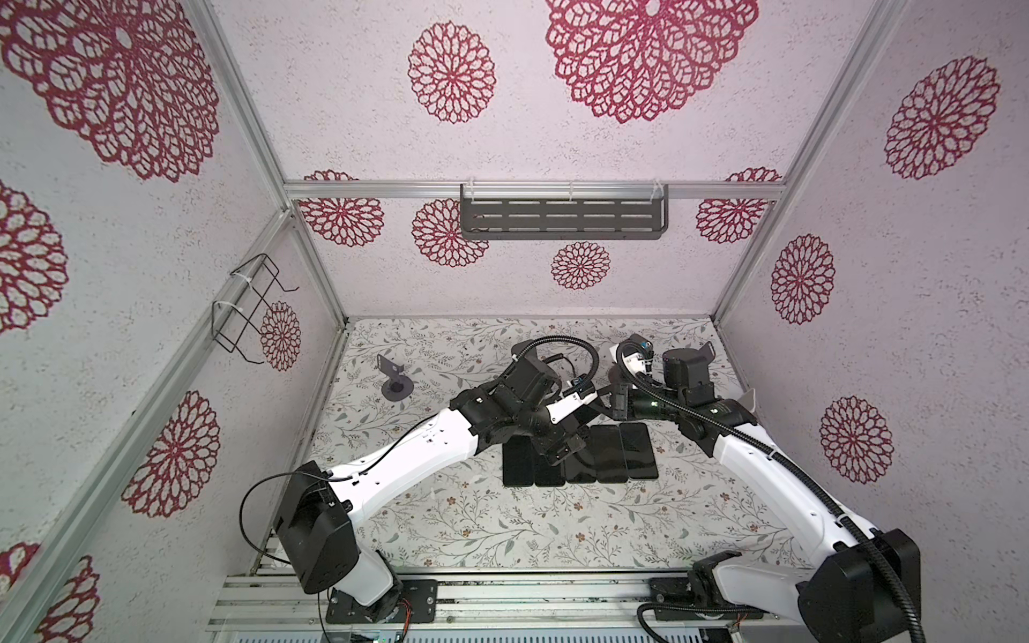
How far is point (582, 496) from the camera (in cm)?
88.8
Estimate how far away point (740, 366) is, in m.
1.183
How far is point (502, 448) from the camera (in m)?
0.955
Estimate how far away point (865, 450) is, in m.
0.772
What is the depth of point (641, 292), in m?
1.232
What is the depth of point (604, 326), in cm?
123.5
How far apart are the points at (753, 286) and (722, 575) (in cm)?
81.3
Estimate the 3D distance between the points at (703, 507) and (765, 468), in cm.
42.8
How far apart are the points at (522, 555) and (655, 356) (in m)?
0.660
